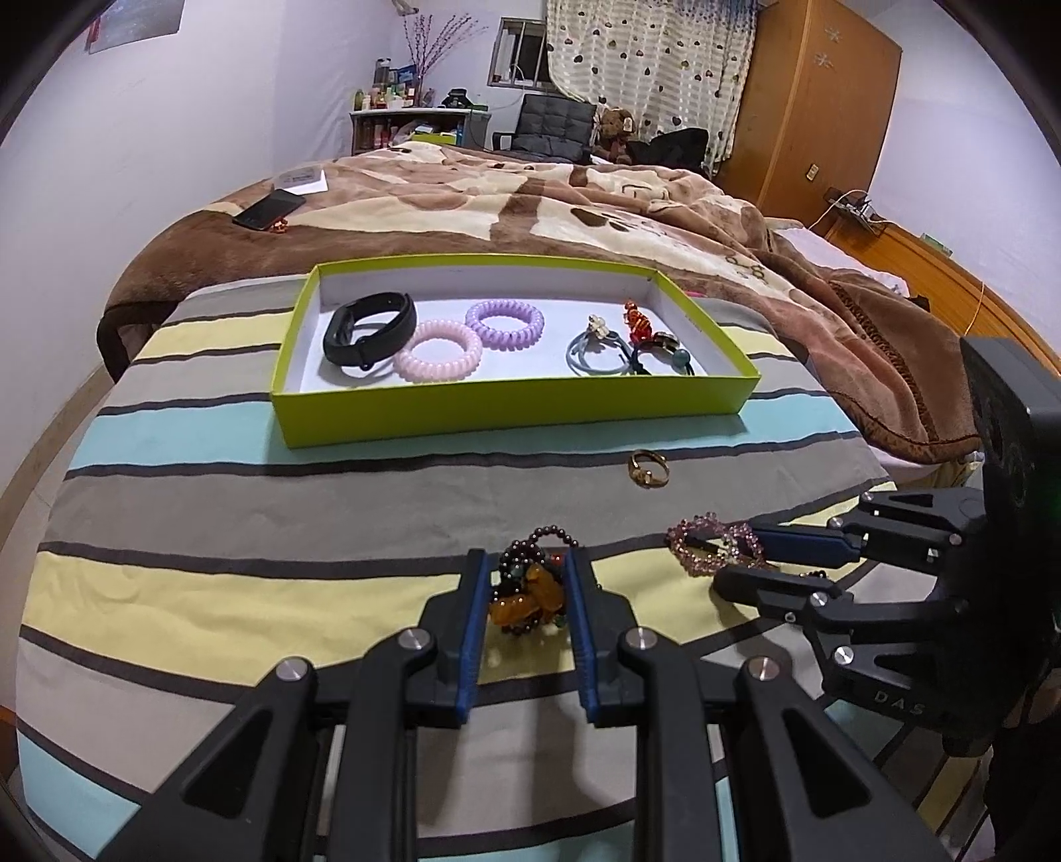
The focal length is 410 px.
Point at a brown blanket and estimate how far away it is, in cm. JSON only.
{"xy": [837, 315], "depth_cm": 68.3}
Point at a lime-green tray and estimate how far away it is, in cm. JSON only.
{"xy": [318, 405], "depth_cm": 15.8}
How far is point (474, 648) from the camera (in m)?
0.079
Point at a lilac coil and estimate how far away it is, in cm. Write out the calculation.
Location: (499, 339)
Edges: (465, 324), (544, 324)
Size in the image = 544 − 465 = 79 px
True size ≈ 5.1 cm
Depth = focal length × true size ÷ size in the image = 410 × 5.1 ÷ 79 = 26.5 cm
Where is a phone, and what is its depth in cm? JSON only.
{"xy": [263, 213], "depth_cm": 52.7}
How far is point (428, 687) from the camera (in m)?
0.067
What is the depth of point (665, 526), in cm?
17.6
